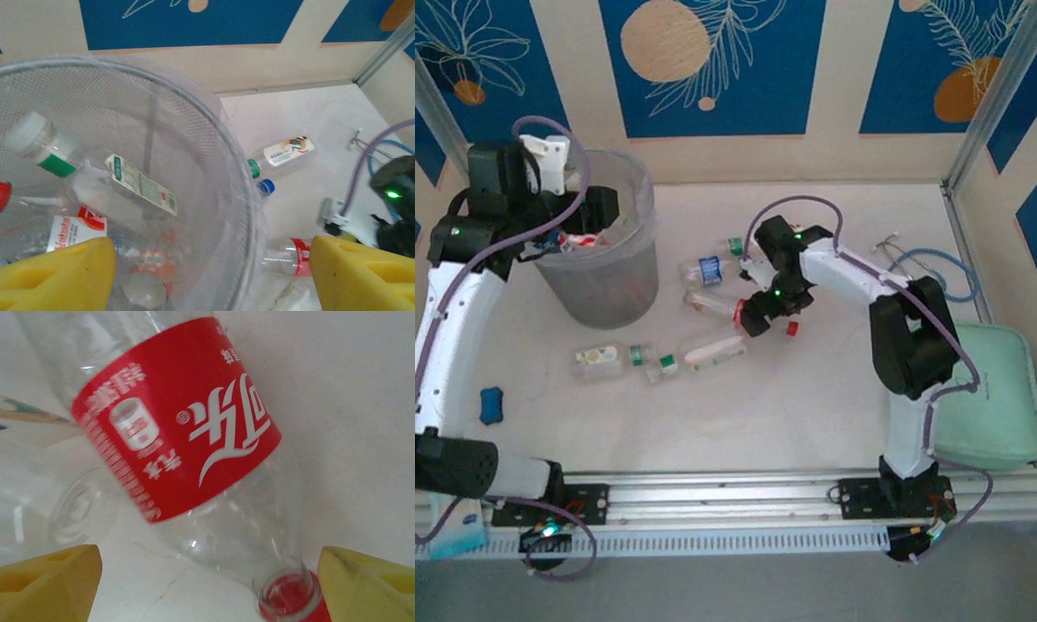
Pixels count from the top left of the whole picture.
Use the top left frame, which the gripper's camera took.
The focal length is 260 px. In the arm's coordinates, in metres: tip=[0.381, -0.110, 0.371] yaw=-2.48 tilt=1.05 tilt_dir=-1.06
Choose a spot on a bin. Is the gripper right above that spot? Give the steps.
Bin: pixel (217, 123)
Spot straight below the gripper: (156, 304)
Error right in the image ≈ 0.024 m
Error up in the image ≈ 0.123 m
Image right, in the arm's axes = (cos(yaw), sin(yaw)) = (cos(-2.48), sin(-2.48)) = (-0.789, -0.614)
Image up, in the arm's axes = (-sin(yaw), cos(yaw)) = (0.614, -0.789)
Move = error right * image right + error up * image up = 0.024 * (-0.789, -0.614) + 0.123 * (0.614, -0.789) = (0.057, -0.112) m
Goal = tip + move = (0.381, -0.110) + (0.057, -0.112) = (0.438, -0.222) m
Length of the move = sqrt(0.057^2 + (-0.112)^2) = 0.126 m
Lined up (within 0.02 m)? 0.126 >= 0.02, so no
